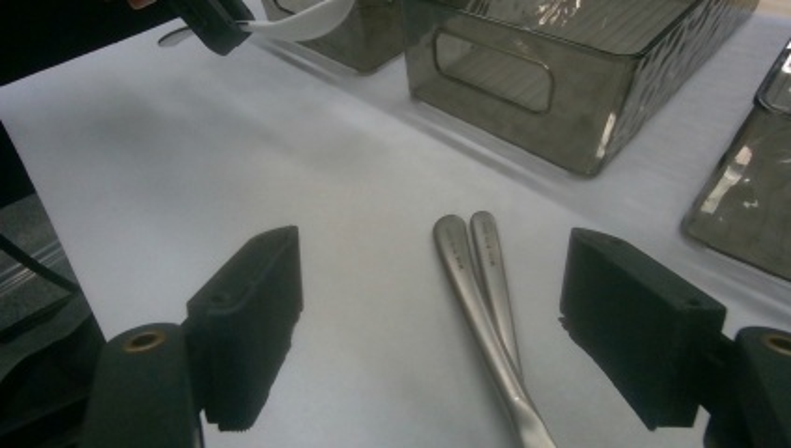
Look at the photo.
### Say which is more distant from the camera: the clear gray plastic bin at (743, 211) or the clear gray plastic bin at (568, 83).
The clear gray plastic bin at (568, 83).

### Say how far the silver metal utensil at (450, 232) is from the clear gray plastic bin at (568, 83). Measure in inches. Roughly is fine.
4 inches.

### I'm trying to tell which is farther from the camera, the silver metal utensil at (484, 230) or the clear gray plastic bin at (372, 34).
The clear gray plastic bin.

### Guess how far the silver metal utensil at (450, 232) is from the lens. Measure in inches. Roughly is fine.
9 inches.

